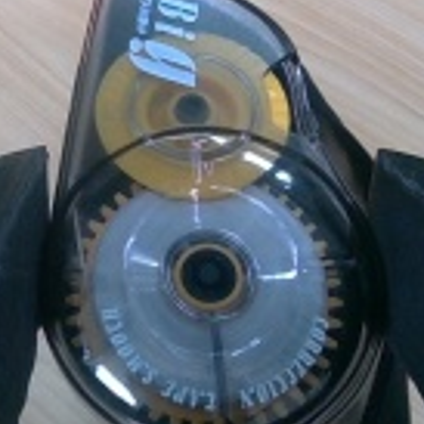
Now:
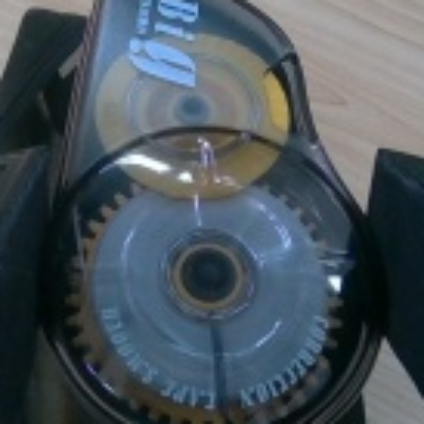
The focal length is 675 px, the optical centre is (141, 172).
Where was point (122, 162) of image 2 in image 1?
moved
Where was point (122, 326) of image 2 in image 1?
moved
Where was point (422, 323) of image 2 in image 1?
on the gripper
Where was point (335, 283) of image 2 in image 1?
moved
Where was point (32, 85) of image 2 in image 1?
hidden
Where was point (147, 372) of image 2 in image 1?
moved
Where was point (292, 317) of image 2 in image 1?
moved
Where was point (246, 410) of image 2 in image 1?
moved
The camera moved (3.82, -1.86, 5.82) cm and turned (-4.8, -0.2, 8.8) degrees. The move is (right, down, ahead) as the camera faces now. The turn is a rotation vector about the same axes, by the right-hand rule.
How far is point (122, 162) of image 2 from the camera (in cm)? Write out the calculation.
In image 1: it moved, so can't triangulate
Depth ≈ 8.8 cm
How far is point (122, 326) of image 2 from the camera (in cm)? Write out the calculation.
In image 1: it moved, so can't triangulate
Depth ≈ 8.3 cm
